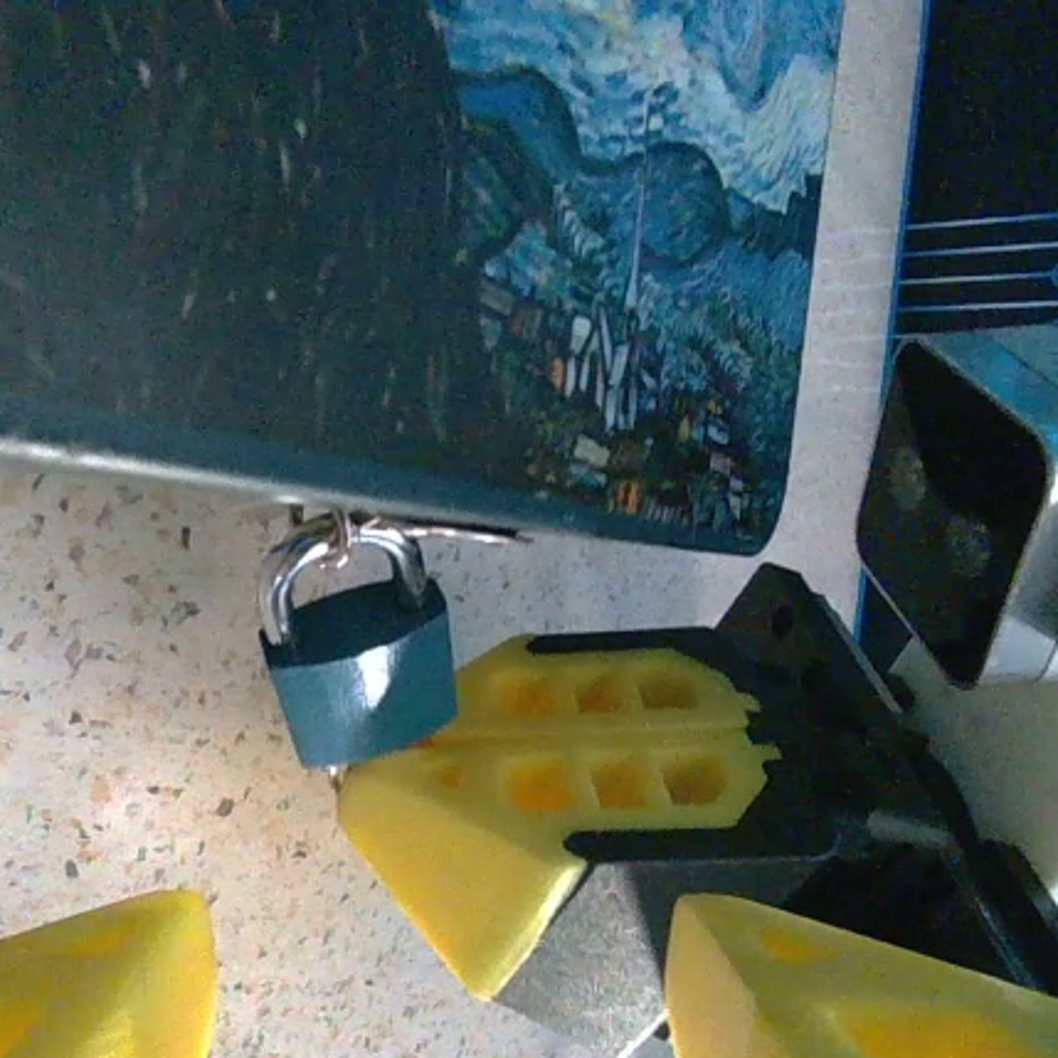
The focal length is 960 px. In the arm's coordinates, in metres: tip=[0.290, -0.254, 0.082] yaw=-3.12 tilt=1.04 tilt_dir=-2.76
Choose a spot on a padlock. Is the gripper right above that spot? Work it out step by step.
Padlock: at (358, 667)
Spot straight below the gripper: (7, 794)
Offset right in the image ≈ 0.021 m
Offset up in the image ≈ 0.020 m
Image right, in the arm's axes = (cos(yaw), sin(yaw)) = (cos(-3.12), sin(-3.12)) = (-1.000, -0.022)
Image up, in the arm's axes = (-sin(yaw), cos(yaw)) = (0.022, -1.000)
Move = offset right × image right + offset up × image up = 0.021 × (-1.000, -0.022) + 0.020 × (0.022, -1.000) = (-0.021, -0.020) m
Goal = tip + move = (0.290, -0.254) + (-0.021, -0.020) = (0.269, -0.274) m
Distance to move = √((-0.021)² + (-0.020)²) = 0.029 m
Lined up (within 0.02 m)? 0.029 ≥ 0.02, so no
